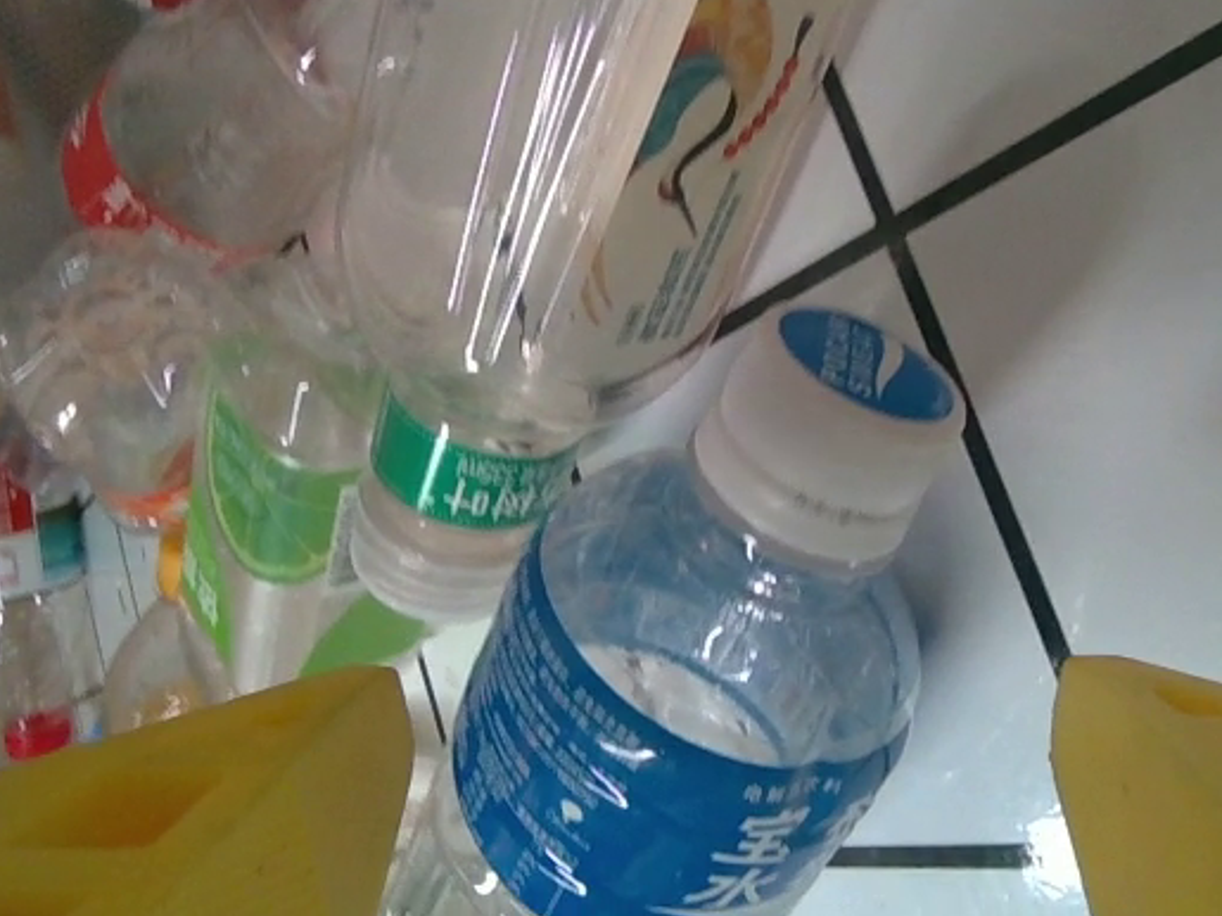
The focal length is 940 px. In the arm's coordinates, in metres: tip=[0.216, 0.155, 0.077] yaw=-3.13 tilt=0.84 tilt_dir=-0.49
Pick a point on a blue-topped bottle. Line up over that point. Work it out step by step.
Blue-topped bottle: pixel (686, 710)
Spot straight below the gripper: (1040, 555)
Error right in the picture ≈ -0.019 m
Error up in the picture ≈ -0.010 m
Picture right, in the arm's axes = (cos(yaw), sin(yaw)) = (cos(-3.13), sin(-3.13)) = (-1.000, -0.012)
Picture up, in the arm's axes = (-sin(yaw), cos(yaw)) = (0.012, -1.000)
Move = error right * picture right + error up * picture up = -0.019 * (-1.000, -0.012) + (-0.010) * (0.012, -1.000) = (0.019, 0.010) m
Target = tip + move = (0.216, 0.155) + (0.019, 0.010) = (0.235, 0.165) m
Distance to move = sqrt(0.019^2 + 0.010^2) = 0.021 m
Lined up to begin with (within 0.02 m)? 0.021 >= 0.02, so no
